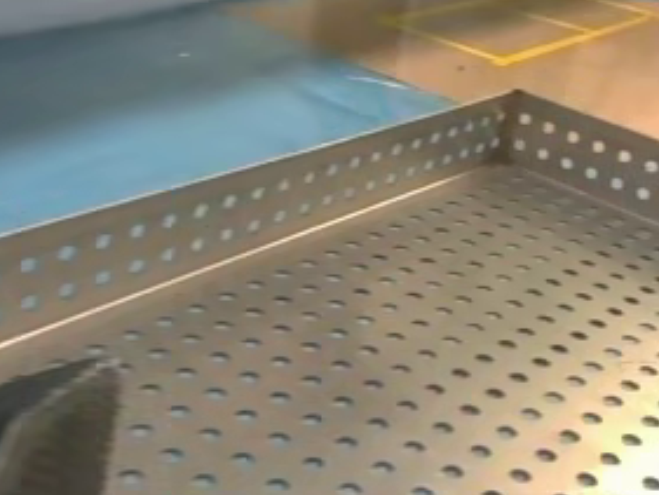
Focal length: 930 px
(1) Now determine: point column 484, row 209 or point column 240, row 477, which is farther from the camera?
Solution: point column 484, row 209
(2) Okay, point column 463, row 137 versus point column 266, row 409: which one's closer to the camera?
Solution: point column 266, row 409
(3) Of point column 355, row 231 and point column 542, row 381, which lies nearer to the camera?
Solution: point column 542, row 381
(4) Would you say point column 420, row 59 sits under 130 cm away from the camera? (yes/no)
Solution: yes
